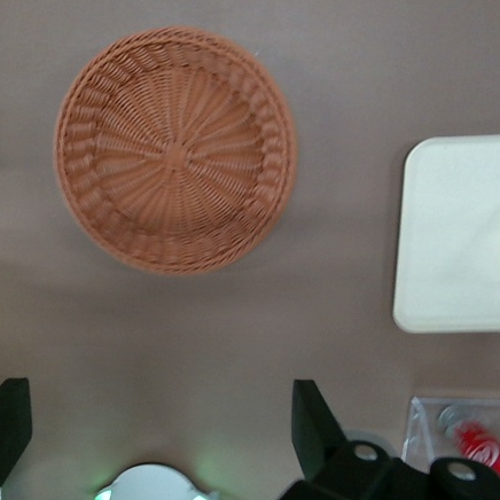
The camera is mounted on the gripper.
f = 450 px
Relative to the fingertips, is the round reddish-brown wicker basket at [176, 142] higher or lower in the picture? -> higher
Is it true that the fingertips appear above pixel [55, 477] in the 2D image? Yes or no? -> yes
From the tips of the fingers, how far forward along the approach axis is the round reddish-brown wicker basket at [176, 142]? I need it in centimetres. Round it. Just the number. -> 43
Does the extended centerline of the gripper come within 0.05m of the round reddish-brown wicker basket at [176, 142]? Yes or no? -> no
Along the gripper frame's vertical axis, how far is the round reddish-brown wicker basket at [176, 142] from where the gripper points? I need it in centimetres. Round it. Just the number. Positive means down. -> -11
